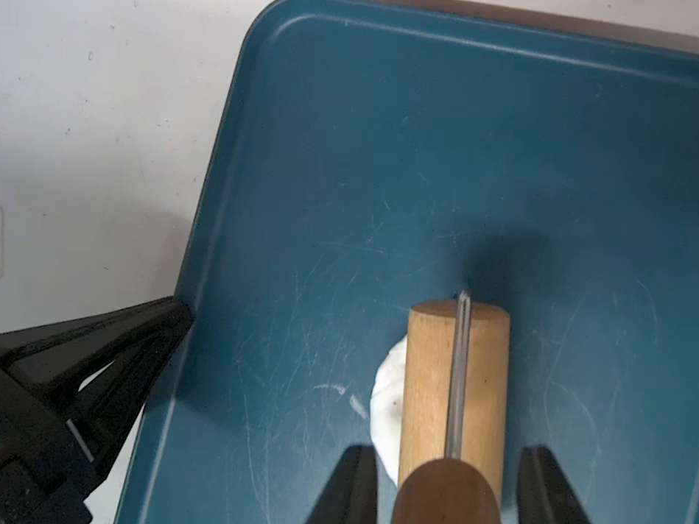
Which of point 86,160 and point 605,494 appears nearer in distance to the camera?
point 605,494

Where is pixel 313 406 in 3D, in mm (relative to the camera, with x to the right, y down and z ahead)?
(-14, 64, 262)

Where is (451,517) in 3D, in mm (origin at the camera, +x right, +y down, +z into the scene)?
(16, 35, 78)

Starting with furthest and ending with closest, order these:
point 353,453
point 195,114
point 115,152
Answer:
point 115,152 > point 195,114 > point 353,453

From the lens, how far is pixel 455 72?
22.4 centimetres

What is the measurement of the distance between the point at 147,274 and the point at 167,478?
0.340 ft

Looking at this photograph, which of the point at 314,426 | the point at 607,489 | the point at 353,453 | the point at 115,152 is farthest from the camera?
the point at 115,152

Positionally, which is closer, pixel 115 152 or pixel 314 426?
pixel 314 426

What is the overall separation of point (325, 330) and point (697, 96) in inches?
7.76

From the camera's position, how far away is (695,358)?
18.1cm

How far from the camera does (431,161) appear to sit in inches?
9.09

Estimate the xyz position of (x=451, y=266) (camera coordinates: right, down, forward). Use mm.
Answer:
(49, 1, 227)

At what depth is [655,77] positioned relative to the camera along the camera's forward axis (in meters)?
0.183

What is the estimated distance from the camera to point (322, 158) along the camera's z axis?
26.0 cm

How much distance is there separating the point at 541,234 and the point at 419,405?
0.282 ft

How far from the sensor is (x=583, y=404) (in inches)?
7.93

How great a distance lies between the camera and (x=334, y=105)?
0.841 feet

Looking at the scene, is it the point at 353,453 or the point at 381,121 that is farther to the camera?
the point at 381,121

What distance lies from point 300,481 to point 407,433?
97mm

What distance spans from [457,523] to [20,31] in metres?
0.425

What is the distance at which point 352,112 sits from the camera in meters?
0.251

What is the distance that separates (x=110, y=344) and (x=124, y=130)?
13.5cm

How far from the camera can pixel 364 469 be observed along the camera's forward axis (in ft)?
0.280
